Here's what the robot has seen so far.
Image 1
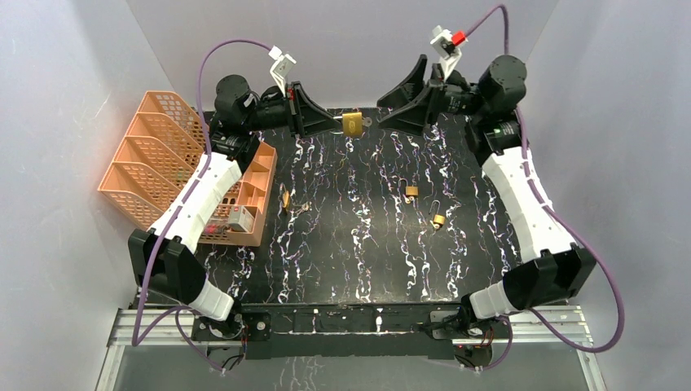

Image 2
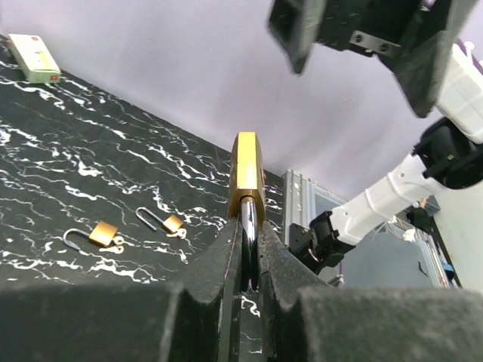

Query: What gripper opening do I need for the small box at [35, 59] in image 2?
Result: 2.6 in
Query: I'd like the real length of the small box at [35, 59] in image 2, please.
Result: 4.7 in
